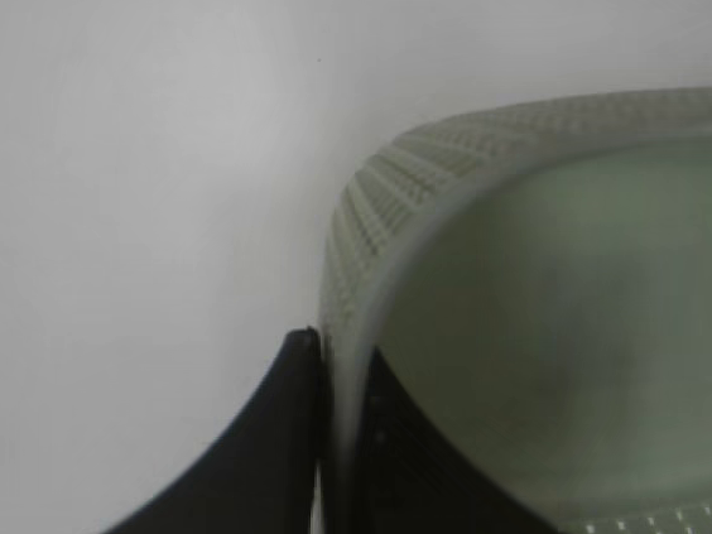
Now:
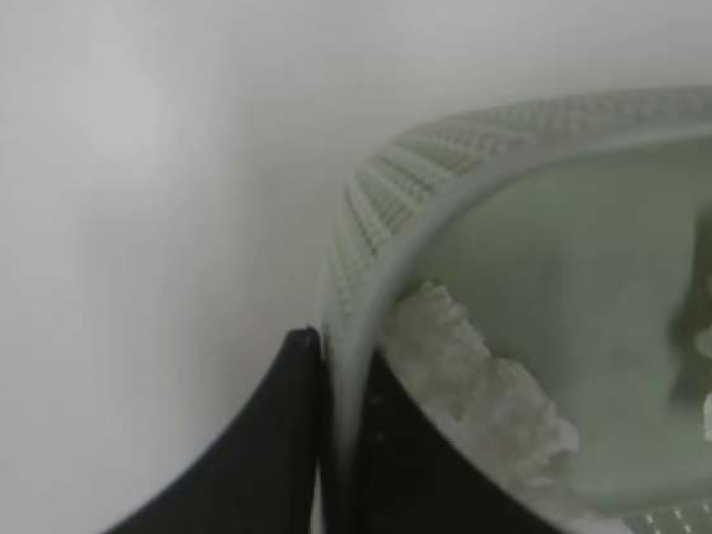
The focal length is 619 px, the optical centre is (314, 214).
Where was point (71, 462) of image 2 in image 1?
[90, 507]
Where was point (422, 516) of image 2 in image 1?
on the gripper
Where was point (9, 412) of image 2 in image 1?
[46, 462]
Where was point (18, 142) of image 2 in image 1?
[65, 258]
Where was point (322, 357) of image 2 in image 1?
on the gripper
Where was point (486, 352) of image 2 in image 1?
hidden
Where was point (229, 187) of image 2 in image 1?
[225, 298]
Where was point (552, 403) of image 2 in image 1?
hidden
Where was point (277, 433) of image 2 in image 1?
on the gripper
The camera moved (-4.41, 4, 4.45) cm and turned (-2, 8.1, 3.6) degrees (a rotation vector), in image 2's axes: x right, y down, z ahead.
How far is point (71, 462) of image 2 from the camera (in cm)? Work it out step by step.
Same point in image 1: (90, 507)
Lens distortion: small
With the camera's turn undone = (90, 507) rotated by (2, -8.1, -3.6) degrees = (10, 515)
Disparity in x = 10 − 71 = -61 px
Pixels from centre = 10 − 314 = -304 px
Depth = (focal length × move right − pixels from centre × move ahead) / disparity = (619 × (-4.41) − (-304) × 4.45) / (-61) = (-2729.79 − (-1352.8)) / (-61) = -1376.99 / (-61) = 22.6 cm
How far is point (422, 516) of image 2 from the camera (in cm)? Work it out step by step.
Same point in image 1: it moves with the camera, so can't triangulate
Depth ≈ 6.4 cm
